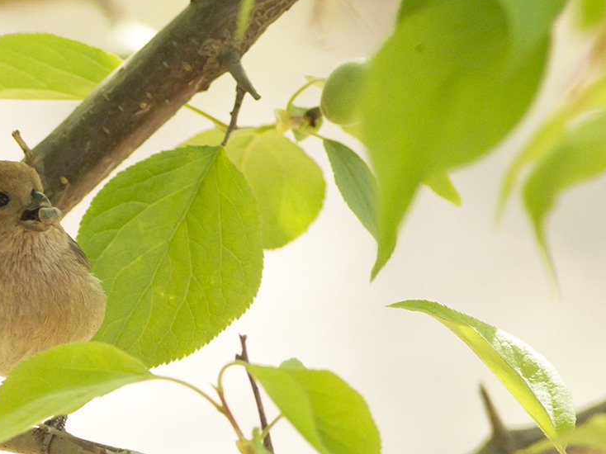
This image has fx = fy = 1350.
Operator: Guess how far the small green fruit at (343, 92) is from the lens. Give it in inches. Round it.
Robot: That's 14 inches.
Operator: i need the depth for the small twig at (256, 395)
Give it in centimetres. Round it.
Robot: Approximately 33 centimetres.
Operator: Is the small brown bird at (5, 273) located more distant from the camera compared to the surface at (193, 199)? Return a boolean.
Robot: True
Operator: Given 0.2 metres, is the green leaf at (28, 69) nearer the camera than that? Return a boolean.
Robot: False
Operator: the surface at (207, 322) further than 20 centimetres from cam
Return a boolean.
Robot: True
